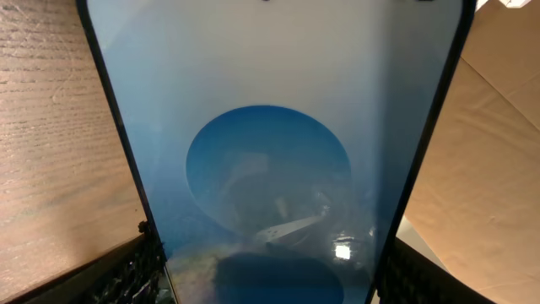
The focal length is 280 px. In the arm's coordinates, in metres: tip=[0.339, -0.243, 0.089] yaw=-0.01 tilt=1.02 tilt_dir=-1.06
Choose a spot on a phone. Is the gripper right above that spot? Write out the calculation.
Phone: at (276, 94)
Where the gripper would land: (269, 249)
Error right in the image ≈ 0.025 m
Error up in the image ≈ 0.043 m
Image right, in the arm's axes = (cos(yaw), sin(yaw)) = (cos(-0.01), sin(-0.01)) = (1.000, -0.010)
Image up, in the arm's axes = (-sin(yaw), cos(yaw)) = (0.010, 1.000)
Move = error right · image right + error up · image up = 0.025 · (1.000, -0.010) + 0.043 · (0.010, 1.000) = (0.025, 0.043) m
Goal = tip + move = (0.339, -0.243) + (0.025, 0.043) = (0.364, -0.200) m
Distance to move = √(0.025² + 0.043²) = 0.050 m
Lined up (within 0.02 m)? 0.050 ≥ 0.02, so no
